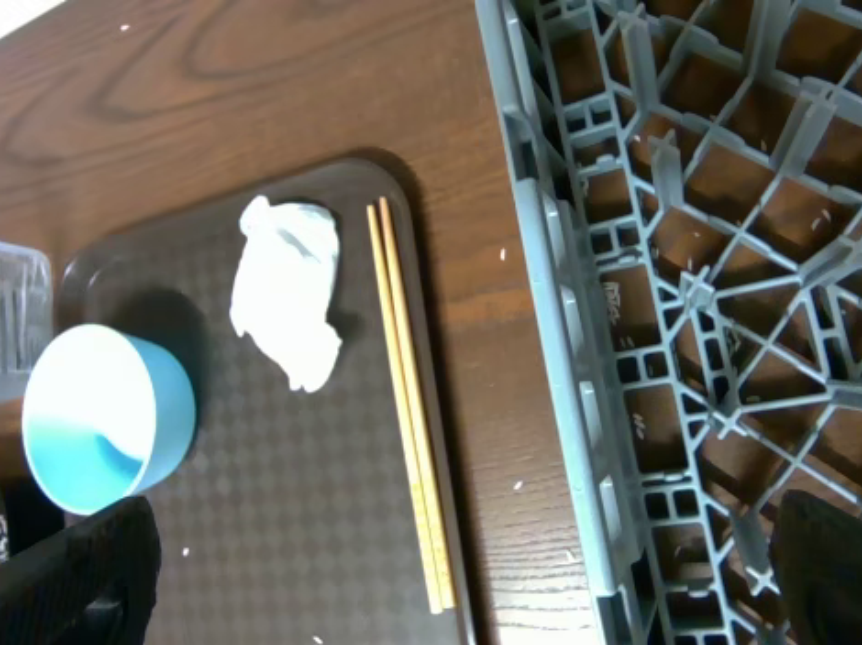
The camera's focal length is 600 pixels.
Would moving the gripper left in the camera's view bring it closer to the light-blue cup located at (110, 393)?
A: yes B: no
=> A
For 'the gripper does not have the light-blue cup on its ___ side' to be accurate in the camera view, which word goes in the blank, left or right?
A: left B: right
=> B
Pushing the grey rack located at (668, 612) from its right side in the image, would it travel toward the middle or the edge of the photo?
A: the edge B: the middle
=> B
